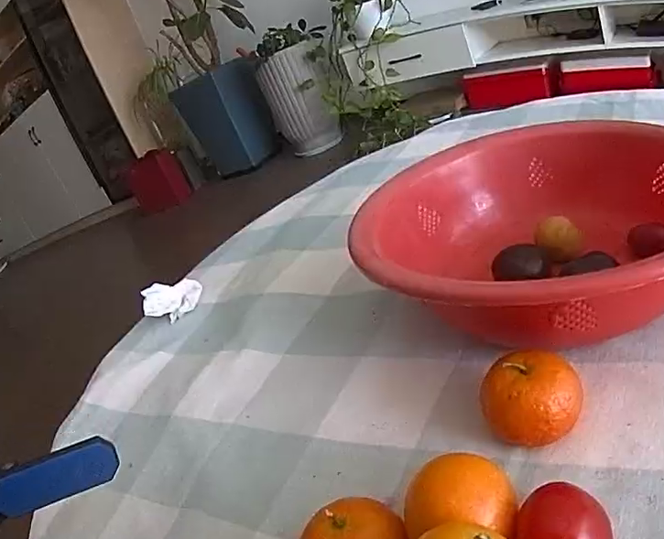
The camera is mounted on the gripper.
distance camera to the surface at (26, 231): 175.4 inches
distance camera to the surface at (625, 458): 6.7 inches
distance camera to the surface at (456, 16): 93.9 inches
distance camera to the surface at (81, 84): 128.0 inches
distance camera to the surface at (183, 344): 15.3 inches
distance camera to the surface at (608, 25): 77.4 inches
